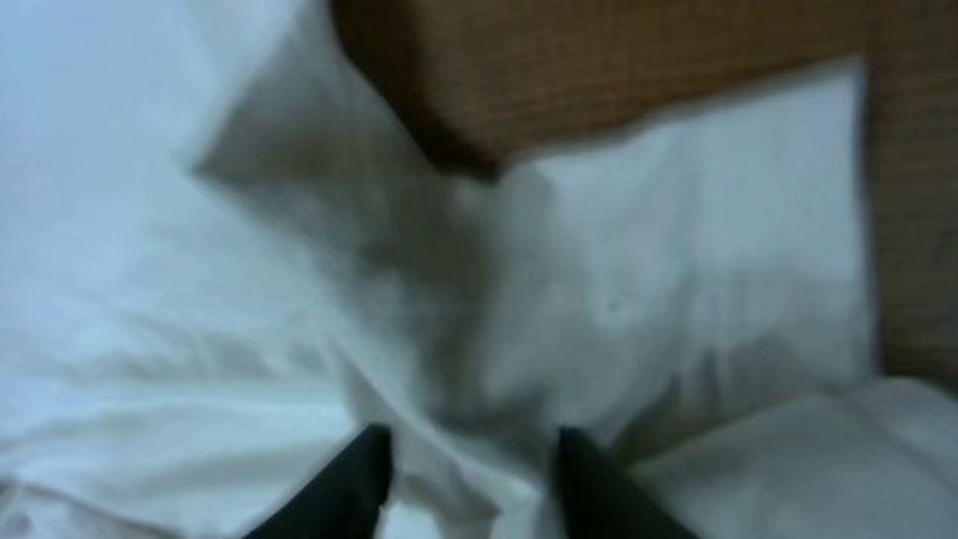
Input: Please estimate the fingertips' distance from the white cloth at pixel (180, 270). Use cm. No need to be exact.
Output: About 13 centimeters.
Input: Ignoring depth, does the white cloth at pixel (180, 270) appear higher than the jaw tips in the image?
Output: Yes.
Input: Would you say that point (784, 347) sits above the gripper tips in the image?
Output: Yes.
